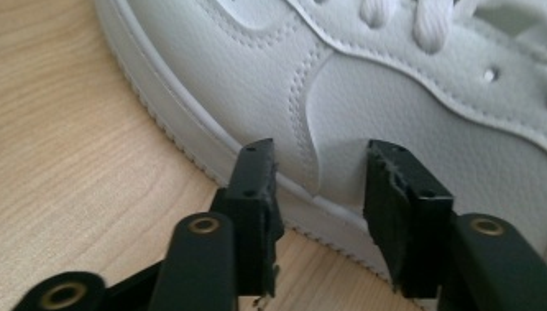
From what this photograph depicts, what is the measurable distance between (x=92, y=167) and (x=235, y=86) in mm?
61

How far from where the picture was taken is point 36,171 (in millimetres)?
121

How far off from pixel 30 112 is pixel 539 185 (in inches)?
6.22

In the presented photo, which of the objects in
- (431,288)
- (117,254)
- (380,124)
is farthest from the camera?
(117,254)

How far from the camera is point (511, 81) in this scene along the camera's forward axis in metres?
0.08

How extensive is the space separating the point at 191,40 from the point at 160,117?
0.04 meters

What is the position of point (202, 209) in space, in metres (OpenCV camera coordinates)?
(-0.026, 0.020, 0.134)

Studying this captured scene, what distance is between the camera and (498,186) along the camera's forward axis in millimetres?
90

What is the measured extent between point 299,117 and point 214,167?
43mm

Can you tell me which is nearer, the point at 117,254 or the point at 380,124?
the point at 380,124

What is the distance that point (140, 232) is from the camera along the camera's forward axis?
0.408 ft

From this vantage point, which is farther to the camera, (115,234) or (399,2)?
(115,234)

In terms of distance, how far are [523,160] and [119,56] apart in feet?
0.44

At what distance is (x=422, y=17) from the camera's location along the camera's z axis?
0.297 ft

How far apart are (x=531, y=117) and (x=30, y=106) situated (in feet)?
0.51

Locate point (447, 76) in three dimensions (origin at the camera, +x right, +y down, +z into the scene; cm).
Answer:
(4.4, -2.0, 8.9)

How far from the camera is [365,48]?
96 millimetres

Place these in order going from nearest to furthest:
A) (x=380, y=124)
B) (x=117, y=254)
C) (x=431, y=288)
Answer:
(x=431, y=288) → (x=380, y=124) → (x=117, y=254)

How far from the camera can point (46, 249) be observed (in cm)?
11.4

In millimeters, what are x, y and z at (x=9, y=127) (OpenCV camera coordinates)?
(-90, -9, 123)

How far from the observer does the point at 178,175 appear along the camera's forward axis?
136mm

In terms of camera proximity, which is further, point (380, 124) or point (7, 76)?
point (7, 76)

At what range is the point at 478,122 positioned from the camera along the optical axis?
0.09 m
